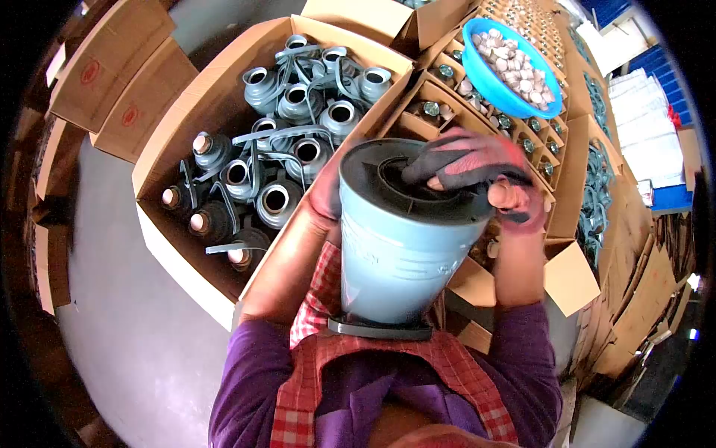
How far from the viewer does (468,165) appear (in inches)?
6.12

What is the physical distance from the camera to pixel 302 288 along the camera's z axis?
1.026 ft

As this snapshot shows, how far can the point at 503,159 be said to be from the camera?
0.490 ft

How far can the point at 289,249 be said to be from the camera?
0.295 m

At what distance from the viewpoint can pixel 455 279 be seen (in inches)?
24.80

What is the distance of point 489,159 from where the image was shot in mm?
152

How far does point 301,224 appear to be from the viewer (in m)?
0.299

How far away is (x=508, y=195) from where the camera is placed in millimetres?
144
